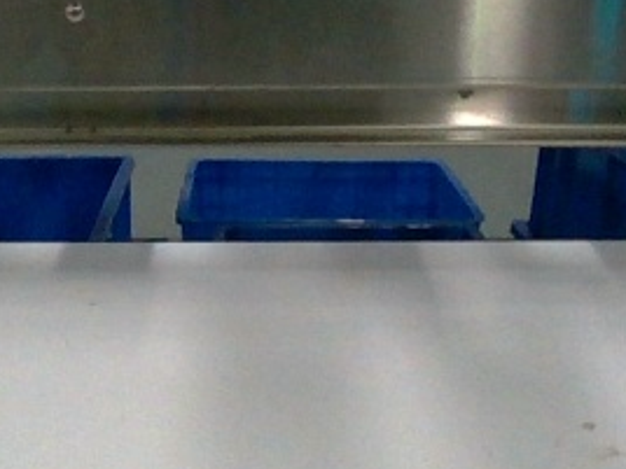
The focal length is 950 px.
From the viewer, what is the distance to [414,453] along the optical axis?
0.421 metres

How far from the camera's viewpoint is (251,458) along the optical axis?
41.2cm

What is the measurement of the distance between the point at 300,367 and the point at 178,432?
0.253ft

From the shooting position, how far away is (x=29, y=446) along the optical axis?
1.347ft

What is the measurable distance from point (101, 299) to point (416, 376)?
0.583 ft

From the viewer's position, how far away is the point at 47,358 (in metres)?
0.470

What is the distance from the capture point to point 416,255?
22.78 inches

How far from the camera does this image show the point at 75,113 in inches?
19.59

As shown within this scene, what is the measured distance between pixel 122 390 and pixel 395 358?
0.138 metres

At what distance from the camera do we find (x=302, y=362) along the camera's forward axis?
47.8cm

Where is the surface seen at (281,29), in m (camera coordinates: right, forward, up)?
(-0.016, 0.486, 0.104)

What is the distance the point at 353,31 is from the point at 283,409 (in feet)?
0.638

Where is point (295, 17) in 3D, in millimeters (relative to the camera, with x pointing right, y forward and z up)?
(-9, 484, 109)

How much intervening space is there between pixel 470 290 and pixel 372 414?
13.2 centimetres

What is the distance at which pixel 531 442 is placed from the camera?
432 mm

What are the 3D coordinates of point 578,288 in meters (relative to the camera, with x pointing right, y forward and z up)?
(0.150, 0.553, -0.031)

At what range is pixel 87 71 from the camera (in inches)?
19.15

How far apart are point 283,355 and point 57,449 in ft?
0.413
